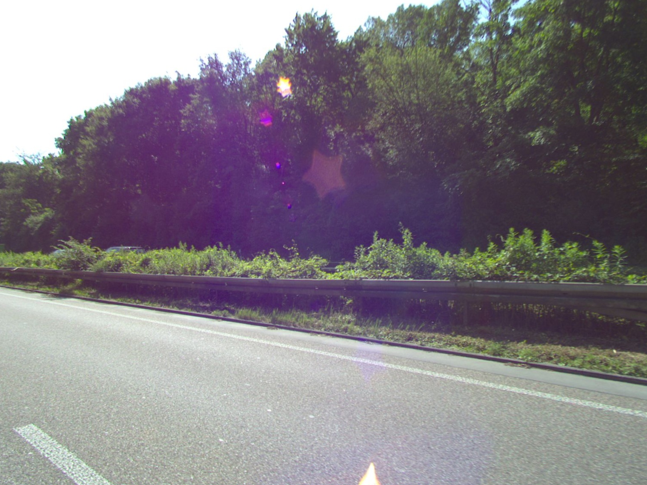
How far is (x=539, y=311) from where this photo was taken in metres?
6.62

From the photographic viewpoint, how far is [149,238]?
43.3m

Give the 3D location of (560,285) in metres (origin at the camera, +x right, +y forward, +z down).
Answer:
(3.21, 6.03, 0.58)

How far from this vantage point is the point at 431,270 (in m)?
7.63

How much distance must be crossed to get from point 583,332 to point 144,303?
32.9 ft

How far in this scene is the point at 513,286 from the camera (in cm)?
635

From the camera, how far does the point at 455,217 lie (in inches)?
937

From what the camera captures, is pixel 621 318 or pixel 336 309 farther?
pixel 336 309

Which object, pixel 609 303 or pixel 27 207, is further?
pixel 27 207

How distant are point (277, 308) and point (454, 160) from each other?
2068 centimetres

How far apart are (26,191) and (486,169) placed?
81.1 meters

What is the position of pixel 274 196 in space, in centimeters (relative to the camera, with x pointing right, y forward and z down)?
(-393, 3389, -352)

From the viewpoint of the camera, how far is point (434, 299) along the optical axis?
23.4 feet

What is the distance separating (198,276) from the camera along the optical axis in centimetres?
1114

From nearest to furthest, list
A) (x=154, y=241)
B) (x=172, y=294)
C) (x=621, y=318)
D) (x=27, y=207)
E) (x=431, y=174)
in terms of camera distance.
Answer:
(x=621, y=318) → (x=172, y=294) → (x=431, y=174) → (x=154, y=241) → (x=27, y=207)

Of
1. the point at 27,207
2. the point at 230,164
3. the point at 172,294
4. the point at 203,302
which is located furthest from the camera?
the point at 27,207

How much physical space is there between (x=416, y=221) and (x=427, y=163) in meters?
3.22

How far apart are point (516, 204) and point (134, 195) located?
134 feet

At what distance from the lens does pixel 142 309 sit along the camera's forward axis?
1070 centimetres

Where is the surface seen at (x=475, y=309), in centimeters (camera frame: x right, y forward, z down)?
(236, 682, 102)

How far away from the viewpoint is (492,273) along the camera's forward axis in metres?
7.05

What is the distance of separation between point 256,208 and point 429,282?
89.4 ft

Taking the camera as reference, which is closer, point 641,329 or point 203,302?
point 641,329
